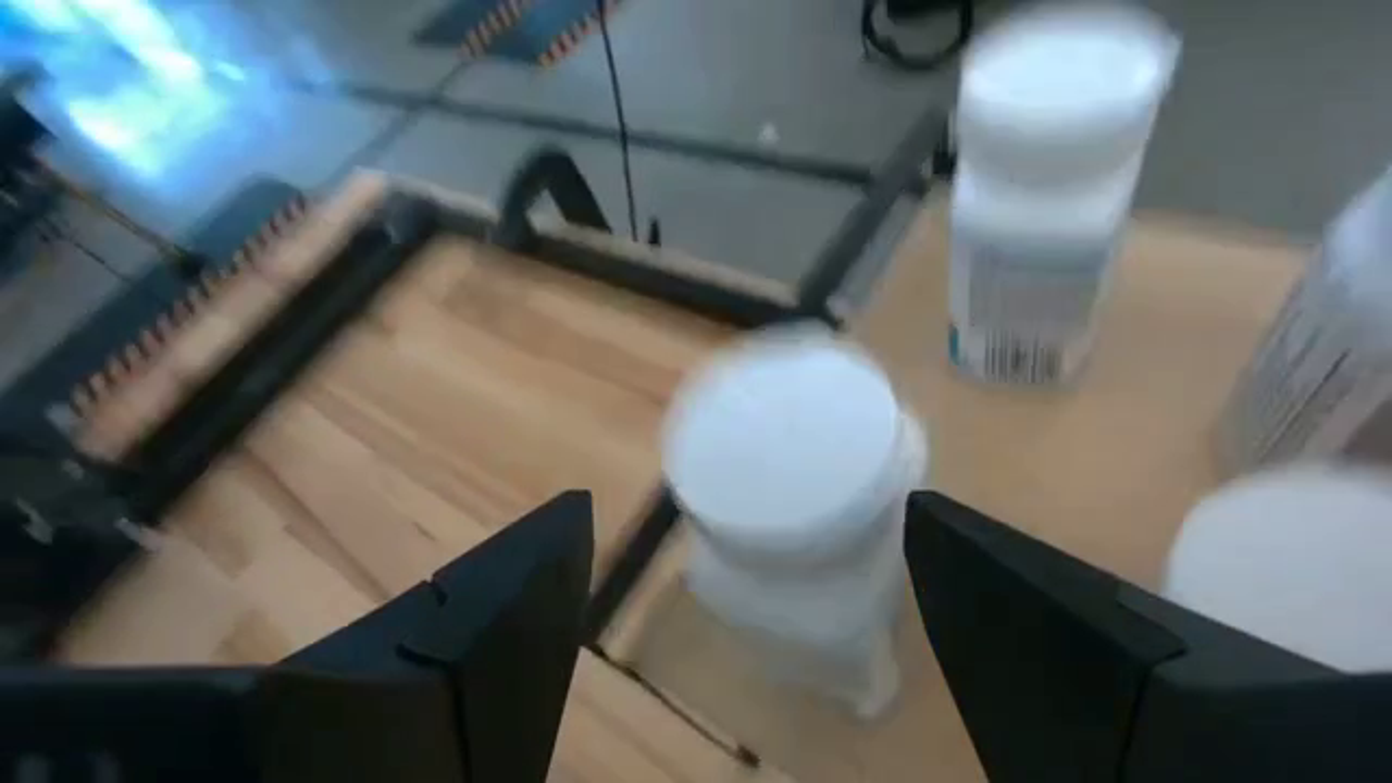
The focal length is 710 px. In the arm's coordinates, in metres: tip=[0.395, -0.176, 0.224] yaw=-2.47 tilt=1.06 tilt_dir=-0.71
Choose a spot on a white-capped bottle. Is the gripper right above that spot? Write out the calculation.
White-capped bottle: at (788, 512)
Going straight down, the gripper lands at: (758, 517)
Offset right in the picture ≈ 0.005 m
Offset up in the picture ≈ 0.000 m
Picture right, in the arm's axes = (cos(yaw), sin(yaw)) = (cos(-2.47), sin(-2.47)) = (-0.783, -0.622)
Picture up, in the arm's axes = (-sin(yaw), cos(yaw)) = (0.622, -0.783)
Move = offset right * picture right + offset up * picture up = 0.005 * (-0.783, -0.622) + 0.000 * (0.622, -0.783) = (-0.004, -0.003) m
Goal = tip + move = (0.395, -0.176) + (-0.004, -0.003) = (0.391, -0.179) m
Length of the move = sqrt((-0.004)^2 + (-0.003)^2) = 0.005 m
Lined up (within 0.02 m)? 0.005 < 0.02, so yes
